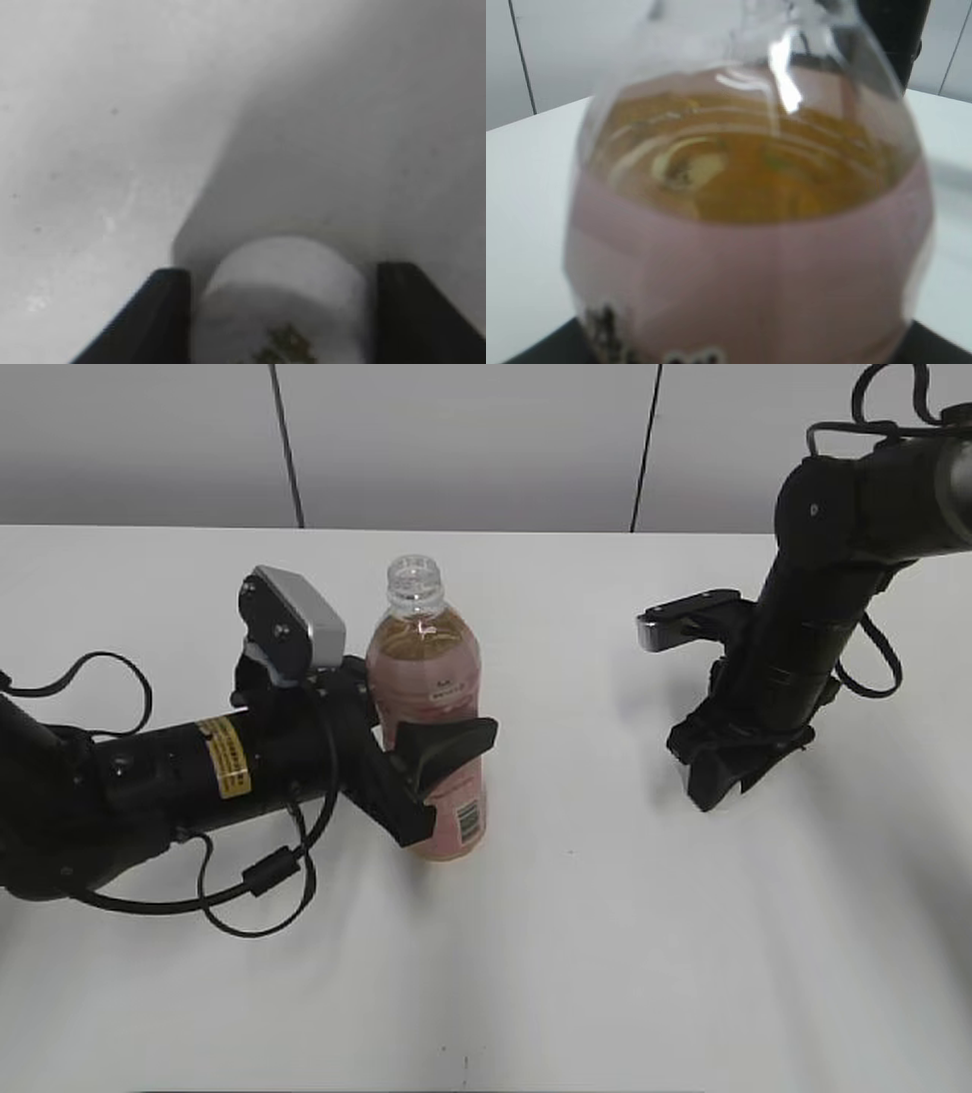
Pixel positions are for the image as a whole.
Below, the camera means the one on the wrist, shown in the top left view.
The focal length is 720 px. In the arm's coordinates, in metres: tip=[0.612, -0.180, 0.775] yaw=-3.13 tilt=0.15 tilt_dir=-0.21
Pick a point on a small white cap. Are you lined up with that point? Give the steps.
Small white cap: pixel (284, 353)
Where the gripper would land: (287, 317)
Offset right in the picture ≈ 0.001 m
Offset up in the picture ≈ 0.004 m
Picture right, in the arm's axes = (cos(yaw), sin(yaw)) = (cos(-3.13), sin(-3.13)) = (-1.000, -0.012)
Picture up, in the arm's axes = (-sin(yaw), cos(yaw)) = (0.012, -1.000)
Move = offset right · picture right + offset up · picture up = 0.001 · (-1.000, -0.012) + 0.004 · (0.012, -1.000) = (-0.001, -0.004) m
Target = tip + move = (0.612, -0.180) + (-0.001, -0.004) = (0.611, -0.184) m
Length of the move = √((-0.001)² + (-0.004)²) = 0.004 m
Lined up (within 0.02 m)? 0.004 < 0.02, so yes
